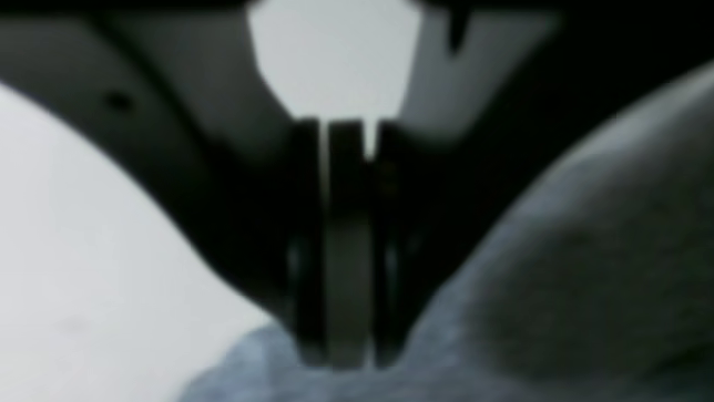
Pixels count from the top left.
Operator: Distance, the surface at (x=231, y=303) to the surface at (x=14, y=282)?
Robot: 3.1 inches
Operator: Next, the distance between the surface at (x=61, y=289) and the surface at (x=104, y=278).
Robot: 0.6 inches
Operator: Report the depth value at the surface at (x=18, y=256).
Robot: 8.1 inches
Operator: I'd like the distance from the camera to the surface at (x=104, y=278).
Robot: 8.1 inches
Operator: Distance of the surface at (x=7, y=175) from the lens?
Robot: 8.0 inches
